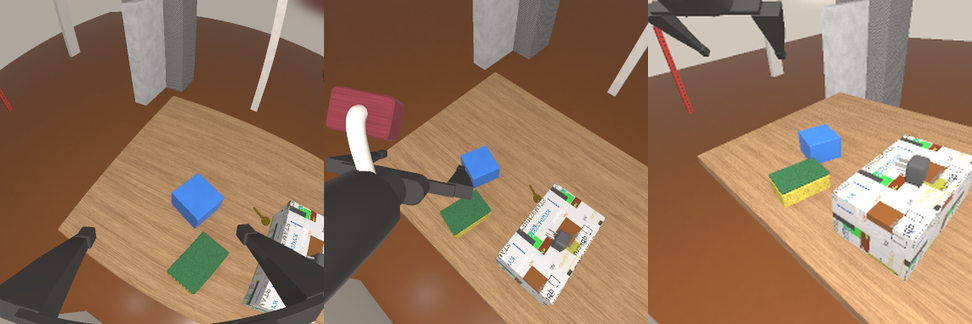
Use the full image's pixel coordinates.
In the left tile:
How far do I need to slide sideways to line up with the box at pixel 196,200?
Right by 7.2 centimeters.
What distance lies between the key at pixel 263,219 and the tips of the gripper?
34.5 centimeters.
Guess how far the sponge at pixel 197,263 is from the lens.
33.1 centimeters.
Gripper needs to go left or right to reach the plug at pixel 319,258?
Right.
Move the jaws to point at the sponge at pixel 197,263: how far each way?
Right by 6.6 centimeters, down by 14.7 centimeters.
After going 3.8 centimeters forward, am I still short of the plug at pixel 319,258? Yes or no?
Yes.
